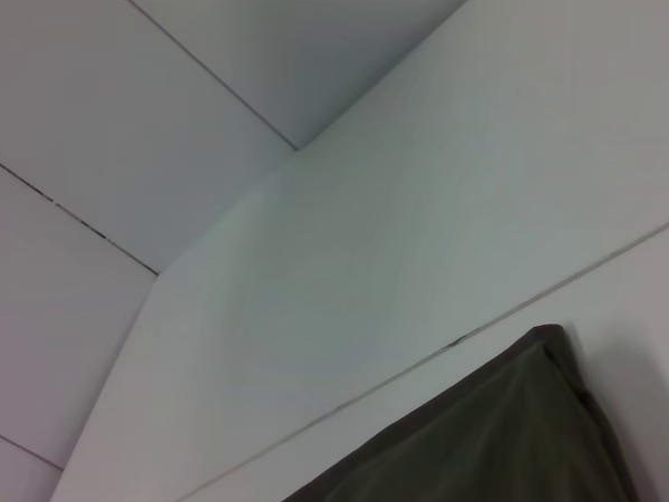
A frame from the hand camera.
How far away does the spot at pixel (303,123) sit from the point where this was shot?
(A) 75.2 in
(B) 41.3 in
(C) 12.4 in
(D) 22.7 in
(B)
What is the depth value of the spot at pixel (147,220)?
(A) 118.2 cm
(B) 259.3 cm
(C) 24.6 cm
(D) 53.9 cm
(A)
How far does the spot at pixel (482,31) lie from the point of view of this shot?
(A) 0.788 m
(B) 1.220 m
(A)
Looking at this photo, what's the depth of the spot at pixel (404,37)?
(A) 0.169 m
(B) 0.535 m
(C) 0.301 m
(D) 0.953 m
(D)
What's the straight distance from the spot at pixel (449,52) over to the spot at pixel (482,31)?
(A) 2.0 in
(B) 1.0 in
(A)
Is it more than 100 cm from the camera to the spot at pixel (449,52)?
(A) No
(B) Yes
(A)
